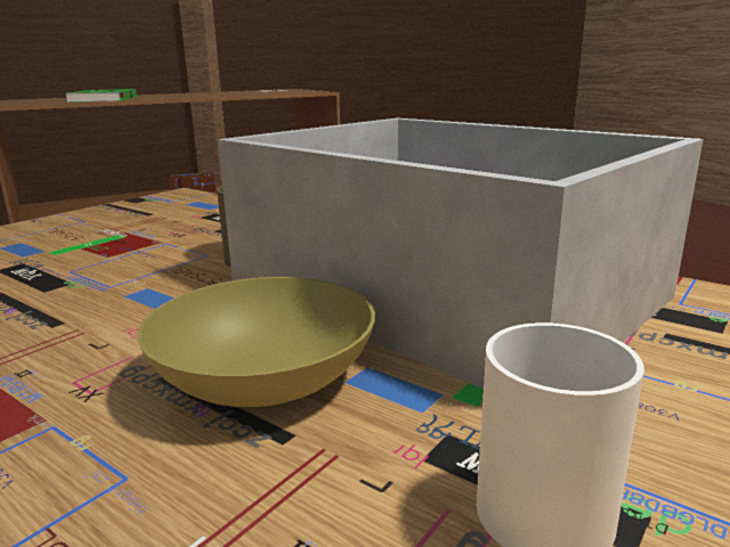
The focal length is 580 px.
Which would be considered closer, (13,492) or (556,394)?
(556,394)

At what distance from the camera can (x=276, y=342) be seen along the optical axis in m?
0.53

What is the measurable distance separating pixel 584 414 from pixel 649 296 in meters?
0.35

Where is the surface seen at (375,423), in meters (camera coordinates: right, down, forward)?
(0.008, 0.109, 0.422)

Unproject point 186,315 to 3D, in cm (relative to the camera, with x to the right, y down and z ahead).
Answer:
(-15.8, 3.7, 51.3)

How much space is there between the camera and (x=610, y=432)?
0.902ft

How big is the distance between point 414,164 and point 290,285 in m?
0.17

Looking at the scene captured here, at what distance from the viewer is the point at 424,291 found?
0.48 m

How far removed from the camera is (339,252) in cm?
54.2

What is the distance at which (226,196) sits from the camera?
25.66 inches

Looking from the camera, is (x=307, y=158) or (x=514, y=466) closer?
(x=514, y=466)

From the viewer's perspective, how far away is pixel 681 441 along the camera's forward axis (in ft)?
1.30

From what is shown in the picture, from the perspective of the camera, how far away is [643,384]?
46.6 centimetres

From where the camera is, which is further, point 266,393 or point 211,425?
point 211,425

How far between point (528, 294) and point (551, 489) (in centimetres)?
15.8

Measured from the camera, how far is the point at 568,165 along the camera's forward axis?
66.5 centimetres

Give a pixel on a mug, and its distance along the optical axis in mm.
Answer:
(556,435), 275 mm

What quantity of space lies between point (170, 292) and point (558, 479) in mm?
509

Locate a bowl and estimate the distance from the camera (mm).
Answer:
(257, 339), 534 mm
